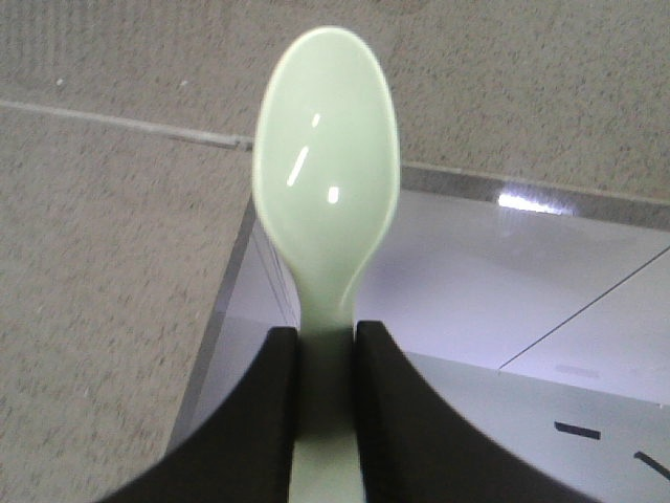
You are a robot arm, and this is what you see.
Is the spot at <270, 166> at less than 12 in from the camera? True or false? true
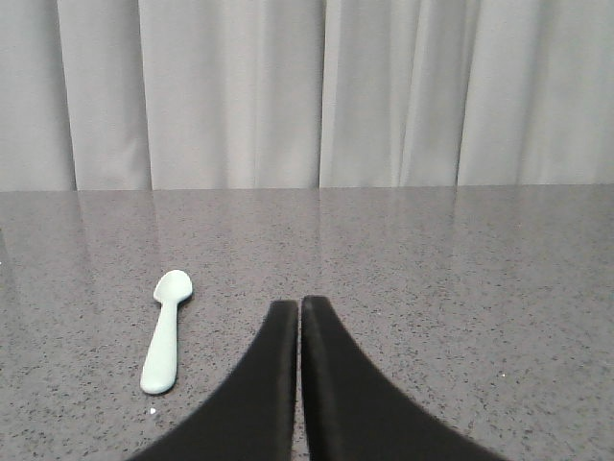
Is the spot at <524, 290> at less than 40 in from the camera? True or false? true
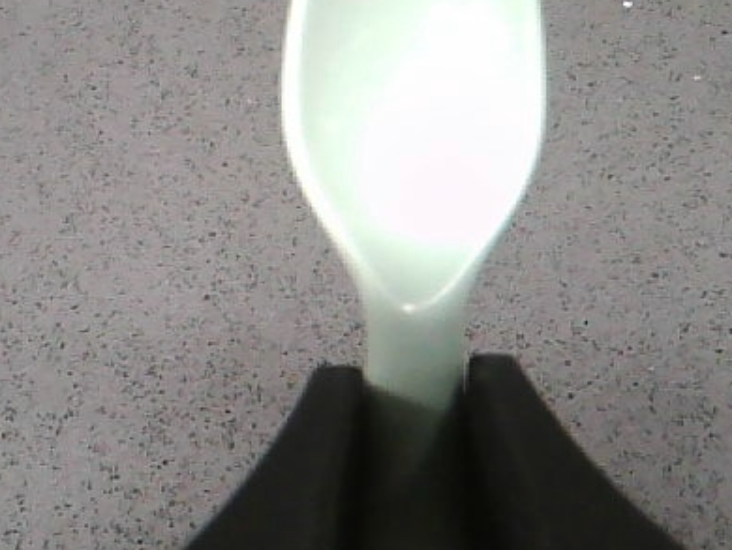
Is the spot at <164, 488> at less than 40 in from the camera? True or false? true
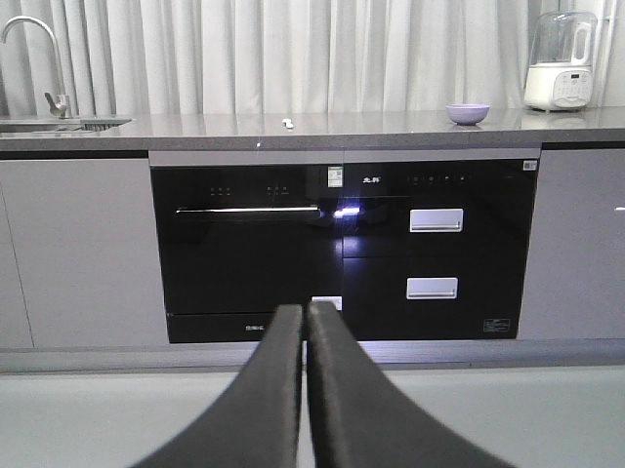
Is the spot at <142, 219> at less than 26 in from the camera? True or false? false
